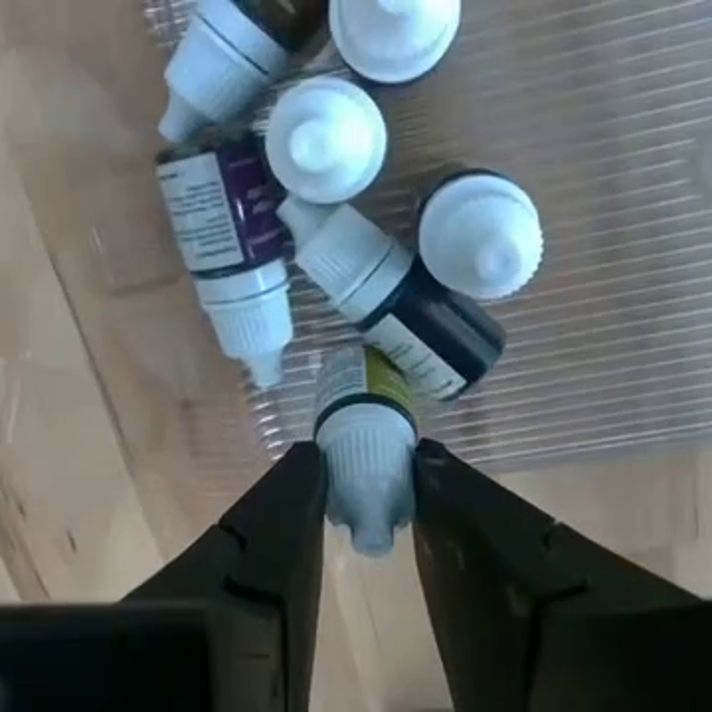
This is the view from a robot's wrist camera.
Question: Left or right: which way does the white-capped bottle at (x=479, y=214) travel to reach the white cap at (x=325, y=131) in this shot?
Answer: left

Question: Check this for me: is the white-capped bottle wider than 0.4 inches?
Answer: yes

